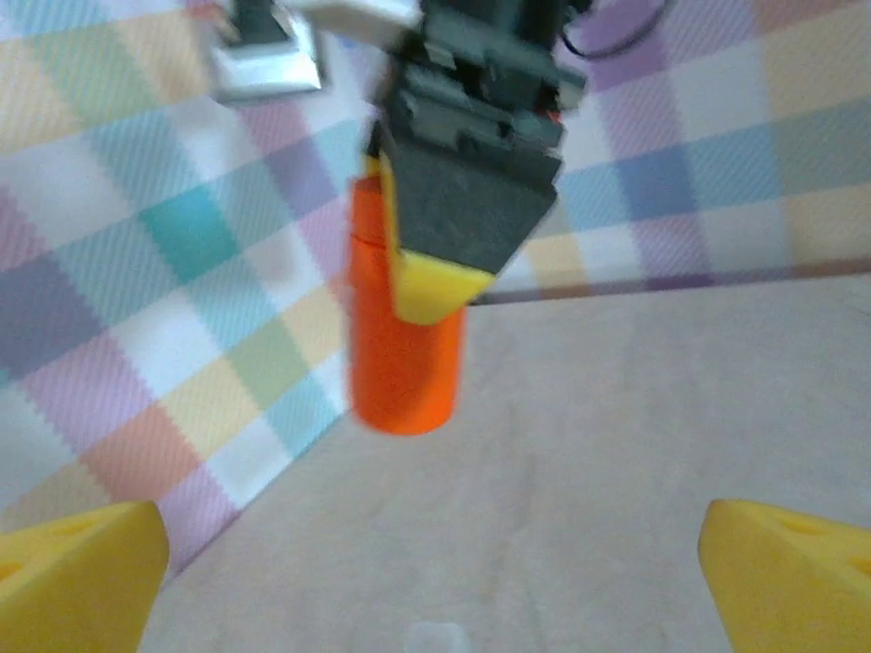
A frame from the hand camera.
The horizontal offset in the image from the tool tip to the orange bottle at [402, 354] is 1.1 centimetres to the left.
In this image, the depth of the orange bottle at [402, 354] is roughly 21.4 centimetres.
